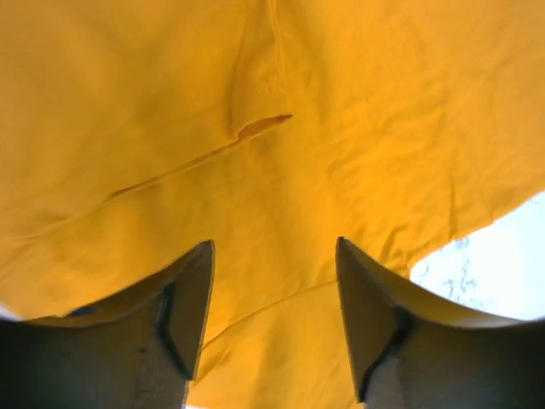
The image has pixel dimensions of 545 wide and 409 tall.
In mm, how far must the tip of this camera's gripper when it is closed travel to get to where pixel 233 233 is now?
67

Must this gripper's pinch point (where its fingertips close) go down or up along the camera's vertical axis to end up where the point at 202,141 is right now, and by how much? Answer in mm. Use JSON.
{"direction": "up", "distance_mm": 53}

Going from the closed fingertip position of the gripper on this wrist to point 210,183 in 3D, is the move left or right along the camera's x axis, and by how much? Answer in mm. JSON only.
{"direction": "left", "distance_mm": 38}

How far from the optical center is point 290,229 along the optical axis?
219 mm

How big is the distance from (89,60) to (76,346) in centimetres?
16.3

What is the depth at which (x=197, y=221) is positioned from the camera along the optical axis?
0.667ft

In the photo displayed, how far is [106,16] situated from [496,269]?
1.047 feet

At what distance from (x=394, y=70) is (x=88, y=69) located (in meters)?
0.17

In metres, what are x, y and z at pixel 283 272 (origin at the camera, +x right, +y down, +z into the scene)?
(0.004, 0.044, 0.224)

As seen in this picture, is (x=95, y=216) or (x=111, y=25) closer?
(x=111, y=25)

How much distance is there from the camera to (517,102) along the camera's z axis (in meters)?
0.23

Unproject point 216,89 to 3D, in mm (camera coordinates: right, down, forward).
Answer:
(-32, -62, 177)

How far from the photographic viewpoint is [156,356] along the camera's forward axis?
7.9 cm

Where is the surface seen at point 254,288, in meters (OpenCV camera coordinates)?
(-0.015, 0.055, 0.221)

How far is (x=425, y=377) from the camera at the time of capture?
0.06 metres

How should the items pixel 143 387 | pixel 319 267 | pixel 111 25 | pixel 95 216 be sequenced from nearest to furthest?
1. pixel 143 387
2. pixel 111 25
3. pixel 95 216
4. pixel 319 267

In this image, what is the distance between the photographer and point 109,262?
0.20 meters

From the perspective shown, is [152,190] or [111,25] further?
[152,190]

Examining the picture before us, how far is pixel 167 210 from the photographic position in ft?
0.65

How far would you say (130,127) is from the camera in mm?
171

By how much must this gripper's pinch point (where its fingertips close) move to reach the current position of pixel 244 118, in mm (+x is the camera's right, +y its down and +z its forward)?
(-15, -63, 22)

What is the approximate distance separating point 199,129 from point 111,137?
4.6cm

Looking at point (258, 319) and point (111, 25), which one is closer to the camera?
point (111, 25)

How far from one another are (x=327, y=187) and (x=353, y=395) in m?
0.18

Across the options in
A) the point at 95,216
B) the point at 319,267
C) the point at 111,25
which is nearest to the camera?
the point at 111,25

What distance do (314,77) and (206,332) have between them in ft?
0.58

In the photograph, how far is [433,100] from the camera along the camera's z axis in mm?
214
